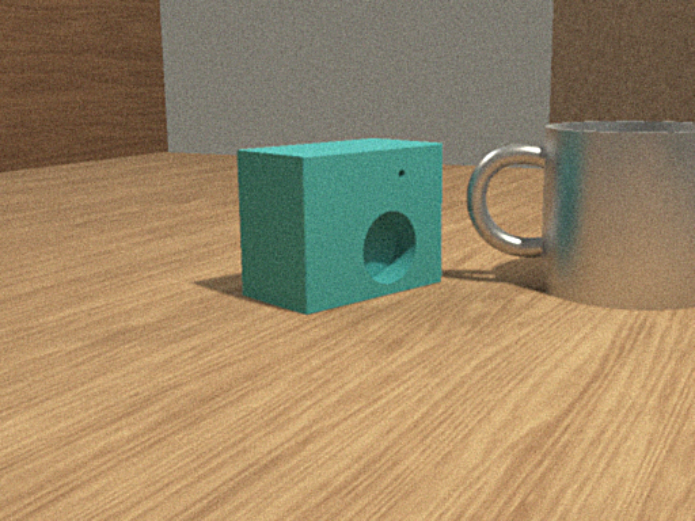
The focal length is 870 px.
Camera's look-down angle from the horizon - 12 degrees
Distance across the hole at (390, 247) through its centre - 1.4 inches
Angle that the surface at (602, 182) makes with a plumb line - 0 degrees
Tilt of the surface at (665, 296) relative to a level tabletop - 90 degrees
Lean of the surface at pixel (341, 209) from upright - 0 degrees
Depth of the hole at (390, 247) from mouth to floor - 0.5 inches
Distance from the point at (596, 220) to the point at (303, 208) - 5.0 inches
